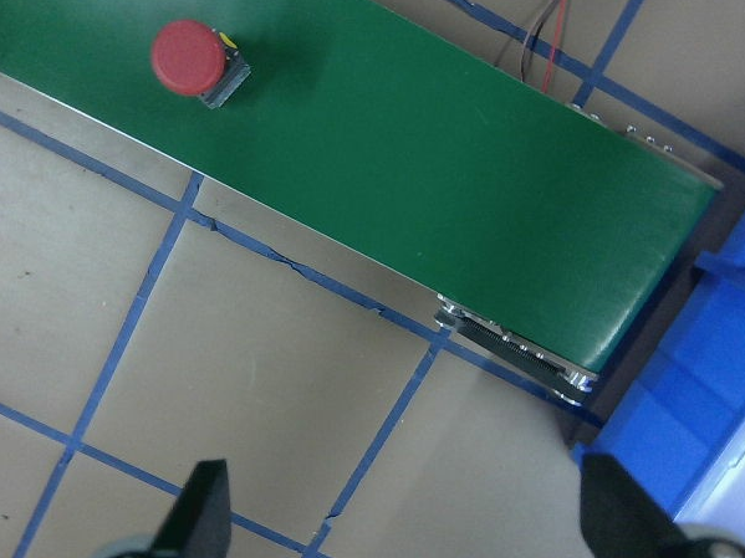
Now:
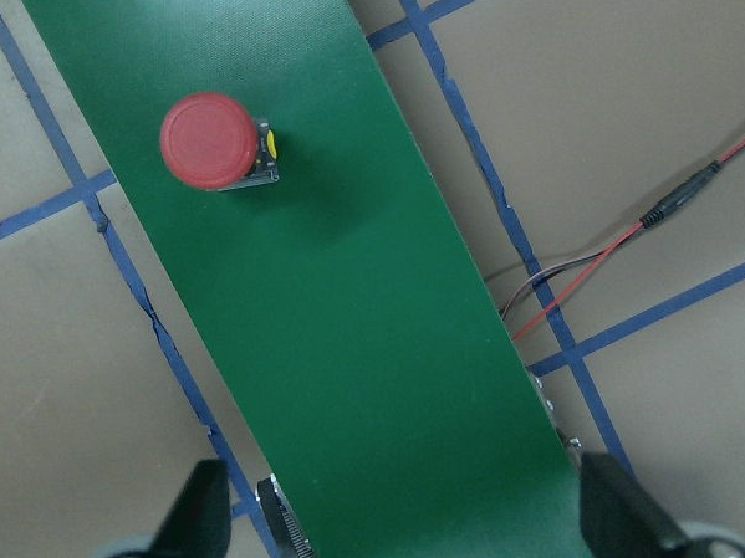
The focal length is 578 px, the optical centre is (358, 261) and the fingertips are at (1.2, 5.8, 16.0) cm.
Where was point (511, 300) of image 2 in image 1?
[521, 68]
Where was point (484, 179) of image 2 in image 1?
out of view
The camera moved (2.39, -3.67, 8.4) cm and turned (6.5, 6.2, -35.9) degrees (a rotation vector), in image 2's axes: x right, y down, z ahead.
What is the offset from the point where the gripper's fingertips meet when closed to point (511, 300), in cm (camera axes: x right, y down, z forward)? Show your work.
In image 1: (521, 68)
Lens distortion: small
With the camera's turn undone = (521, 68) rotated by (-6.5, -6.2, 35.9) degrees = (514, 245)
Disparity in y = 245 - 300 = -55 px
Pixels from centre = 245 - 261 = -16 px
Depth = (focal length * move down - pixels from centre * move ahead) / disparity = (578 * (-3.67) - (-16) * 8.4) / (-55) = (-2121.26 - (-134.4)) / (-55) = -1986.86 / (-55) = 36.1 cm
Right of the camera = (x - centre x) * depth / focal length = (511 - 358) * 36.1 / 578 = 9.6 cm
Down from the camera = (y - centre y) * depth / focal length = (300 - 261) * 36.1 / 578 = 2.4 cm
Offset = (right, down, depth) - fingertips = (9.6, 2.4, 36.1) - (1.2, 5.8, 16.0) = (8.4, -3.4, 20.1) cm
Would closing now pinch that exact spot? no
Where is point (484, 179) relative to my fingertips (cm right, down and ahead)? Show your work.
In image 1: out of view, so can't triangulate
Depth by eye: about 36.8 cm
Right of the camera = (x - centre x) * depth / focal length = (484 - 358) * 36.8 / 578 = 8.0 cm
Down from the camera = (y - centre y) * depth / focal length = (179 - 261) * 36.8 / 578 = -5.2 cm
Offset = (right, down, depth) - fingertips = (8.0, -5.2, 36.8) - (1.2, 5.8, 16.0) = (6.8, -11.0, 20.8) cm
Would closing now pinch that exact spot? no
